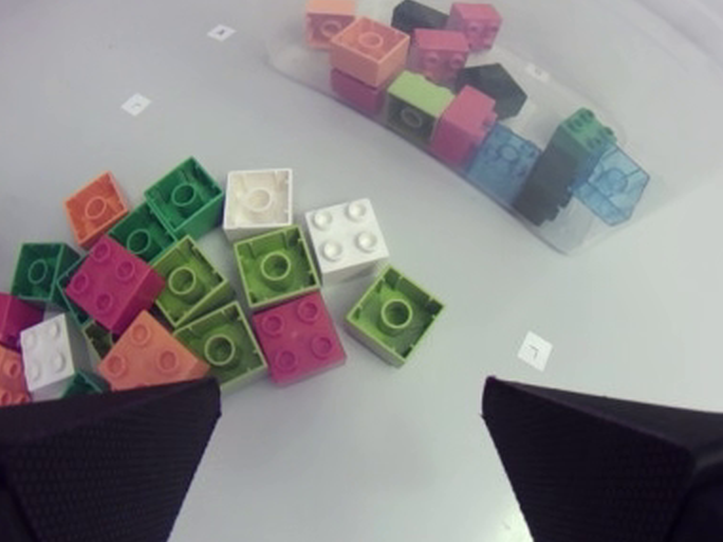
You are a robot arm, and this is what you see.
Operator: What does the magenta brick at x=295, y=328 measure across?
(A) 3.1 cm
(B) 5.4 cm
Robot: A
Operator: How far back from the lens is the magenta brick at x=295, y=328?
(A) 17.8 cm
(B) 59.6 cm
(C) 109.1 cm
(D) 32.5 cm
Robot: A
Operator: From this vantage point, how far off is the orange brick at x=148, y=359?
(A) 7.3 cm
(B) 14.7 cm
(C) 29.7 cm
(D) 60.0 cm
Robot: B
